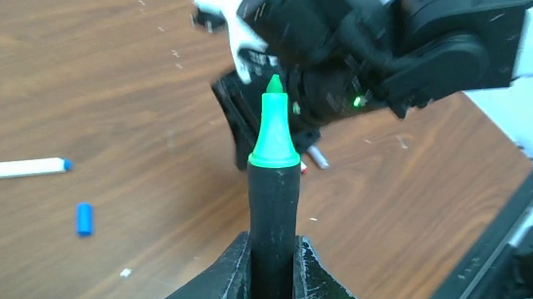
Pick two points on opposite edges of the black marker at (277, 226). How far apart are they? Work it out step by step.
Physical span ≈ 1.4 cm
Edges: (250, 226), (295, 226)
Span in the image = 295 - 250 = 45 px
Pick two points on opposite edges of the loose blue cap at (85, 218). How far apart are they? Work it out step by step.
Physical span ≈ 3.3 cm
Edges: (85, 202), (85, 235)
Span in the image = 235 - 202 = 33 px
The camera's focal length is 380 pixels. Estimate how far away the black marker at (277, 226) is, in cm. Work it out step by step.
Depth = focal length × physical span / span in the image = 380 × 1.4 / 45 = 11.8 cm
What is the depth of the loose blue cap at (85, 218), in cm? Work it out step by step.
Depth = focal length × physical span / span in the image = 380 × 3.3 / 33 = 38.0 cm
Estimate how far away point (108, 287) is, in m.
0.349
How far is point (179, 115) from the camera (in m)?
0.467
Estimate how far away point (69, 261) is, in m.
0.349
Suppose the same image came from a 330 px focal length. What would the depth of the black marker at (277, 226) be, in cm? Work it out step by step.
Depth = focal length × physical span / span in the image = 330 × 1.4 / 45 = 10.3 cm
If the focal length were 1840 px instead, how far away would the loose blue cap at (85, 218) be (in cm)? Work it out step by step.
Depth = focal length × physical span / span in the image = 1840 × 3.3 / 33 = 184.0 cm
